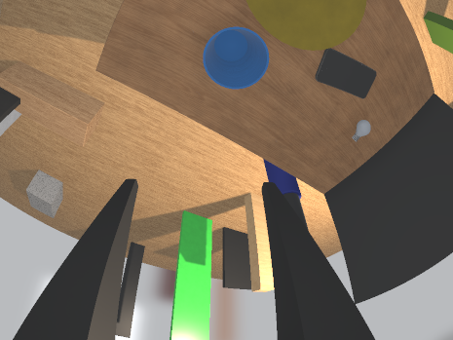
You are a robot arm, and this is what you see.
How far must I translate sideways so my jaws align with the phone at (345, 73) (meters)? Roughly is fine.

Right: 0.28 m.

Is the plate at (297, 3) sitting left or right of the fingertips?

Right.

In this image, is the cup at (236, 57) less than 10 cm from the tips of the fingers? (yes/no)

No.

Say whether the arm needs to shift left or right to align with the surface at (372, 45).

Right.

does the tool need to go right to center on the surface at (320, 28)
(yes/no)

Yes.

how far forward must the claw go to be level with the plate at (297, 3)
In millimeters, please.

277 mm.

